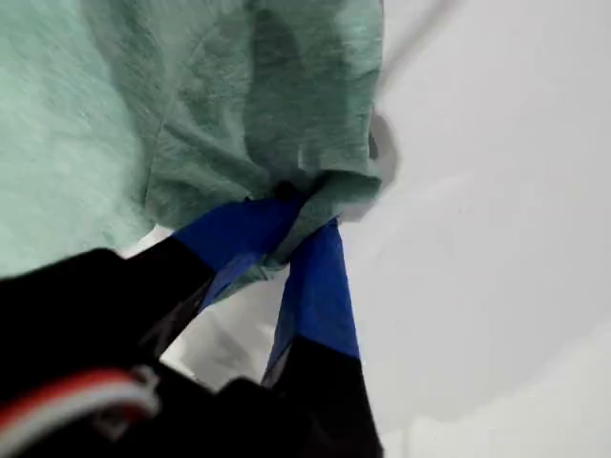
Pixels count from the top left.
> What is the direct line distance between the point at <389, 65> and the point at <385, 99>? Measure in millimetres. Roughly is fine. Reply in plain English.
11 mm
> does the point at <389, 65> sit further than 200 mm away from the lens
no
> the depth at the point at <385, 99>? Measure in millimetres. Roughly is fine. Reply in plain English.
Close to 161 mm.
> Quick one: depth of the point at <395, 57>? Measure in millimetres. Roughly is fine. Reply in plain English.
It's 155 mm away.
